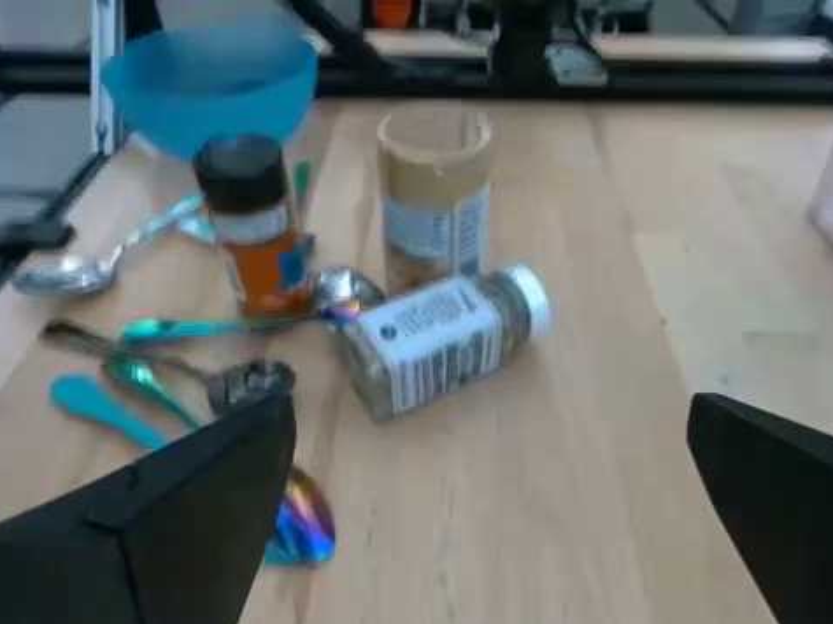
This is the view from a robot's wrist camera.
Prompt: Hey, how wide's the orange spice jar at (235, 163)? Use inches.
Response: 1.7

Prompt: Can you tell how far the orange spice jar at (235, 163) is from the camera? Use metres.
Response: 0.270

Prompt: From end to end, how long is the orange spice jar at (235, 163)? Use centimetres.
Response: 10.2

